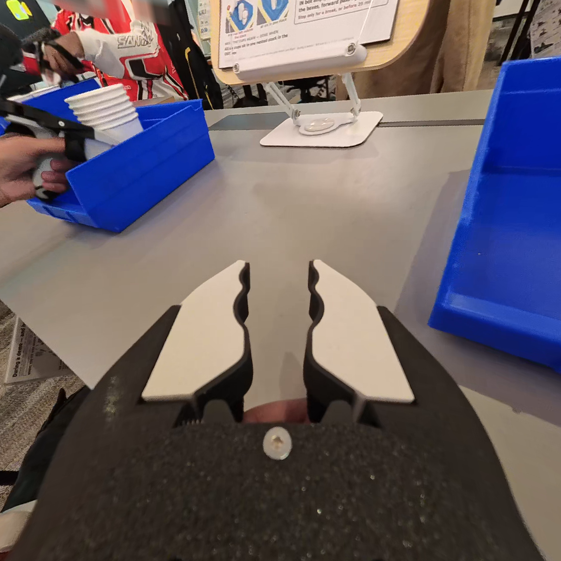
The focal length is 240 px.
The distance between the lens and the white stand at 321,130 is 0.472 meters.
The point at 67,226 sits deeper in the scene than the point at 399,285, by 0.214 meters.
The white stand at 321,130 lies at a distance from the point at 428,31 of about 1.098 meters.
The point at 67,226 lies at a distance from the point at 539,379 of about 0.640 meters.
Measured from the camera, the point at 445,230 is 0.247 meters away.
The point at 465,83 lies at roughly 1.026 meters from the camera.
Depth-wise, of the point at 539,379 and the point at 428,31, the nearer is the point at 539,379.
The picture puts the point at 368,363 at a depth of 0.071 meters.
